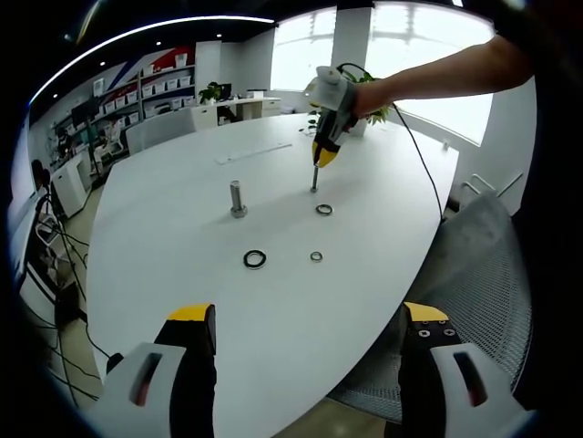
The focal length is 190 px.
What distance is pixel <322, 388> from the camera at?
5.8 inches

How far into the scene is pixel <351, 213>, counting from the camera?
15.0 inches

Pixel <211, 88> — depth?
97.0 inches

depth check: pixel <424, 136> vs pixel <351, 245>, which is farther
Pixel <424, 136>

